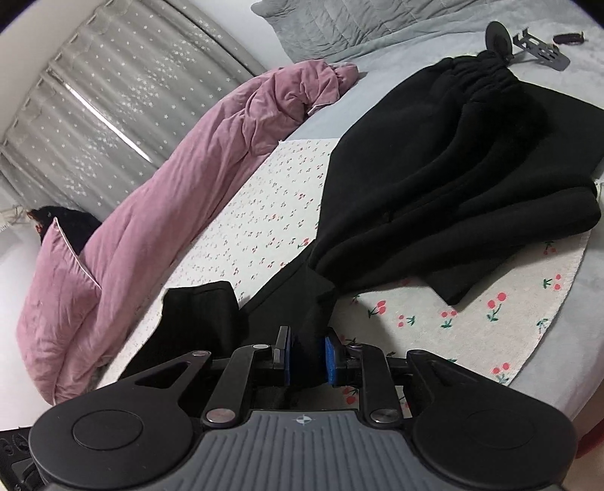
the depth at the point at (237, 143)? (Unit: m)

0.695 m, roughly.

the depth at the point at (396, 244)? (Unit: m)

0.173 m, roughly.

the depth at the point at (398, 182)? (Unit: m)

0.163 m, roughly.

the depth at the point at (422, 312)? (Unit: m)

0.167 m, roughly.

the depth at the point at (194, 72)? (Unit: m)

1.739 m, roughly.

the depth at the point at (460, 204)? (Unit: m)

0.145 m, roughly.

